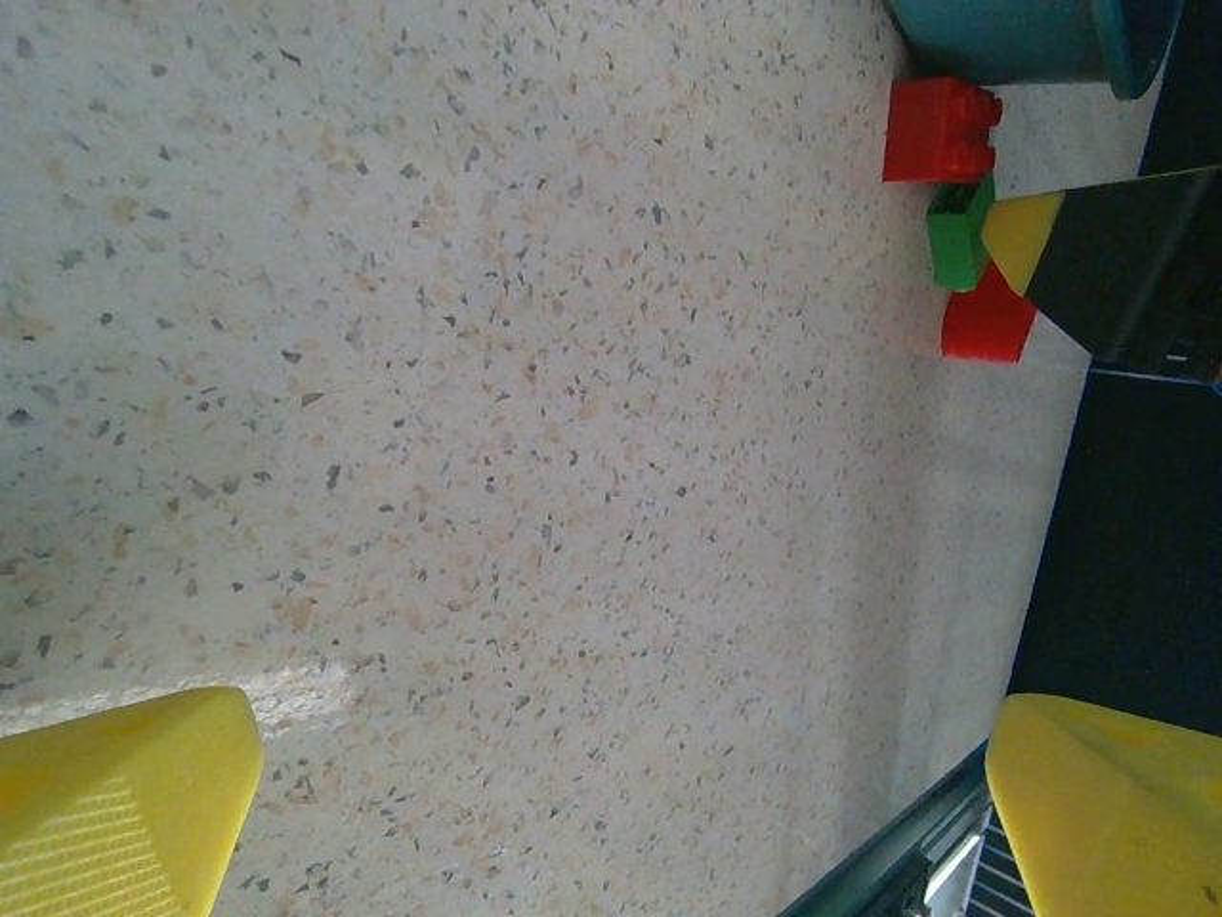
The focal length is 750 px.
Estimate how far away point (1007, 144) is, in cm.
34.9
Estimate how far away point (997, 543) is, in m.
0.498
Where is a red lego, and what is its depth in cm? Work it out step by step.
Position in the image: (940, 130)
Endpoints: (941, 181), (943, 76)
Size in pixels = √((943 − 941)² + (181 − 76)²) = 105 px
Physical size ≈ 3.3 cm
Depth = focal length × physical size ÷ size in pixels = 750 × 3.3 ÷ 105 = 23.6 cm
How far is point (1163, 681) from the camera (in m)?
0.608
